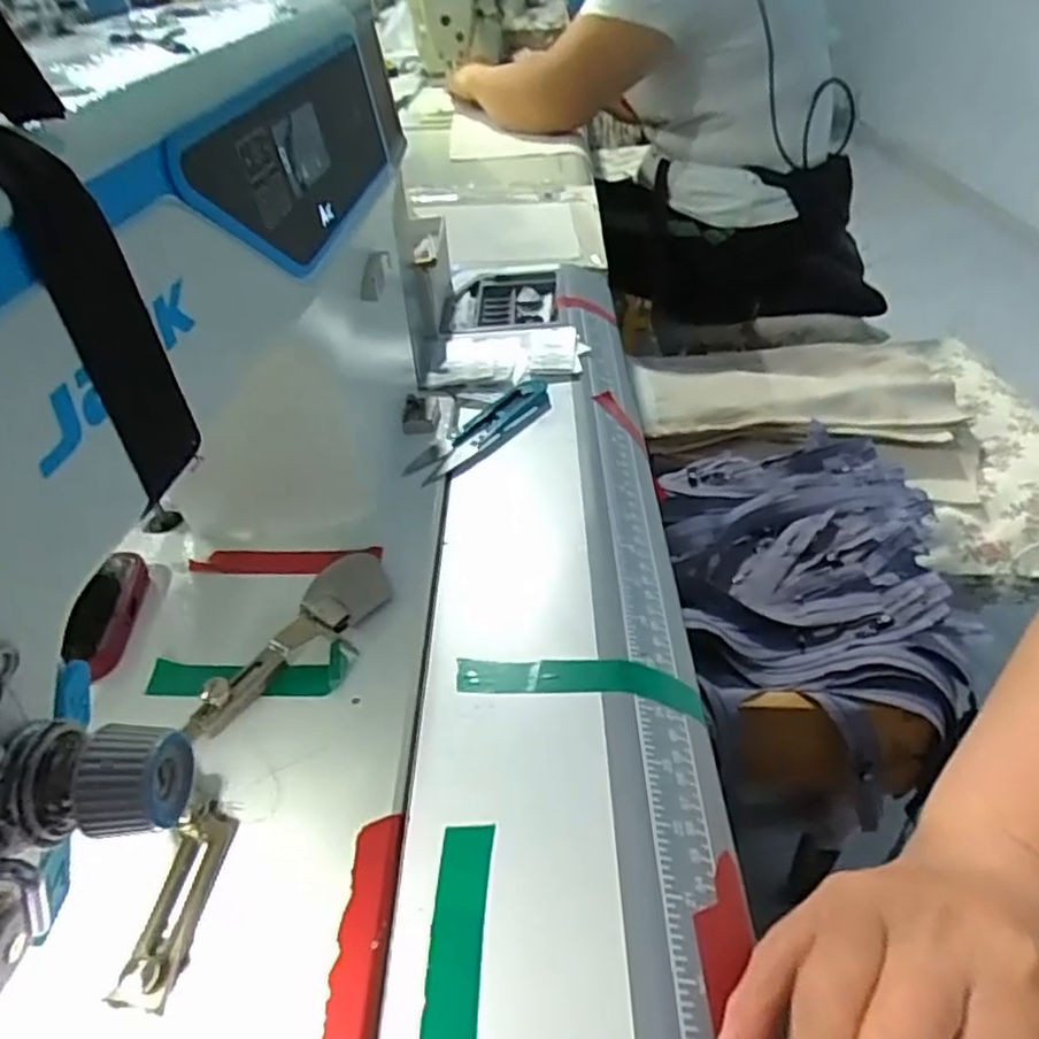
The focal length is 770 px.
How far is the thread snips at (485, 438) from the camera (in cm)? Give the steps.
Edges: (405, 475), (542, 380)
Actual size: about 10.1 cm
Size in pixels = sqrt((542 - 405)^2 + (475 - 380)^2) = 167 px
Distance = focal length * actual size / size in pixels = 770 * 10.1 / 167 = 46.6 cm
